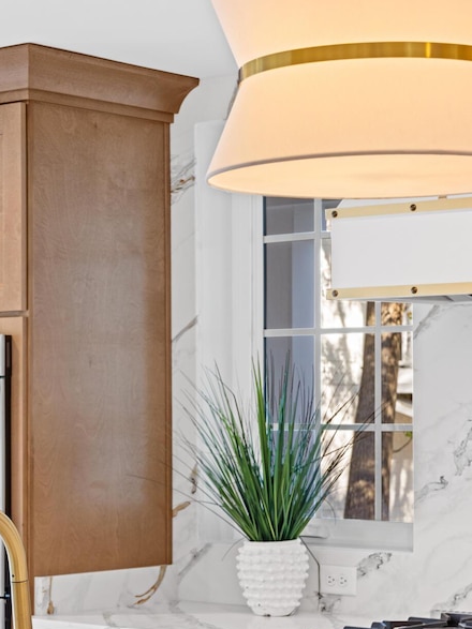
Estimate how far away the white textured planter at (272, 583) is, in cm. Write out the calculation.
Edges: (272, 541), (272, 617)
Actual span ≈ 20.5 cm
Span in pixels = 617 - 541 = 76 px
Focal length ≈ 1430 px
Distance = focal length * actual span / span in pixels = 1430 * 20.5 / 76 = 385.7 cm
